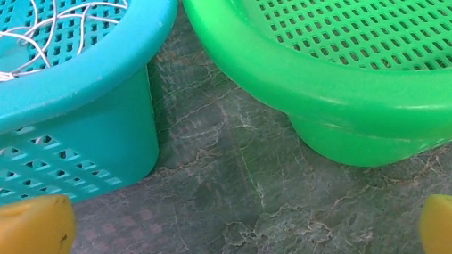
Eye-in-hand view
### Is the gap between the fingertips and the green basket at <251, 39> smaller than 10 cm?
yes

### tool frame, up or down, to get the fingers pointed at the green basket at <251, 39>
up

